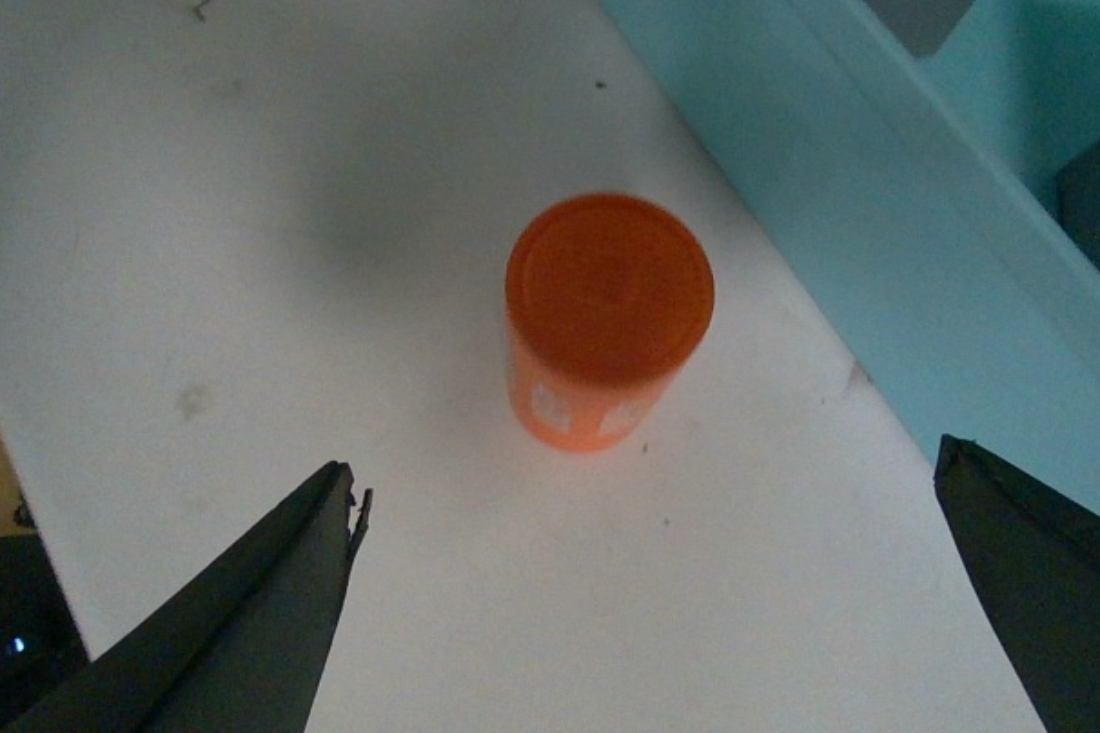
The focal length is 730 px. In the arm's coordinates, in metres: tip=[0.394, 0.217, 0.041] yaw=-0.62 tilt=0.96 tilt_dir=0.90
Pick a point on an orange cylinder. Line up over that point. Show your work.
Orange cylinder: pixel (607, 278)
Spot straight below the gripper: (549, 559)
Gap right in the image ≈ 0.006 m
Gap up in the image ≈ 0.051 m
Image right, in the arm's axes = (cos(yaw), sin(yaw)) = (cos(-0.62), sin(-0.62)) = (0.814, -0.581)
Image up, in the arm's axes = (-sin(yaw), cos(yaw)) = (0.581, 0.814)
Move = gap right × image right + gap up × image up = 0.006 × (0.814, -0.581) + 0.051 × (0.581, 0.814) = (0.035, 0.038) m
New position = tip + move = (0.394, 0.217) + (0.035, 0.038) = (0.429, 0.255) m
Length of the move = √(0.035² + 0.038²) = 0.052 m
Lined up before moving (within 0.02 m)? 0.052 ≥ 0.02, so no
